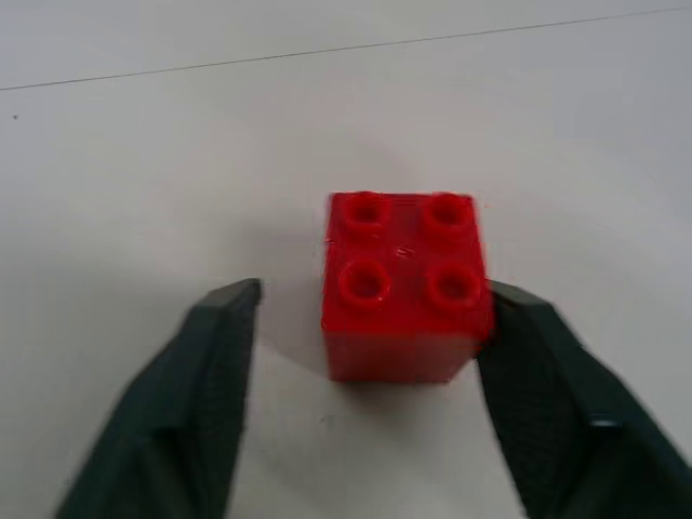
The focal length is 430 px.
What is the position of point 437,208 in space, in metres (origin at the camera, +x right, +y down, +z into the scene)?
(0.021, -0.010, 0.089)

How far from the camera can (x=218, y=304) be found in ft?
0.27

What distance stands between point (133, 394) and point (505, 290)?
7.0cm

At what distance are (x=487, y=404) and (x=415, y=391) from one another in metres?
0.02

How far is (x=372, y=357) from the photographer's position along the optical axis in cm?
8.9

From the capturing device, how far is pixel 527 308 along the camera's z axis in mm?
76

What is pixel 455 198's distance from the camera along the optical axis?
90mm

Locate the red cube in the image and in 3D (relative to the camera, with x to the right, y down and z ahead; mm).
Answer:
(406, 283), at (13, 5, 82)

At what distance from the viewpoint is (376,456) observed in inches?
3.78

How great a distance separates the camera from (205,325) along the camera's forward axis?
74 mm

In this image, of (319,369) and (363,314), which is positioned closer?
(363,314)

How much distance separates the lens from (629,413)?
2.46 inches

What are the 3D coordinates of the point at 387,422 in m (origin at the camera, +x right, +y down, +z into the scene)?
(0.012, 0.039, 0.100)

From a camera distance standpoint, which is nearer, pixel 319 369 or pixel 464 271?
pixel 464 271

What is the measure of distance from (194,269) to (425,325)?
74mm

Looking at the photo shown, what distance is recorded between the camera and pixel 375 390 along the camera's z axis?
0.345 ft

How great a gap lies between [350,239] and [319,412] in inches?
1.77
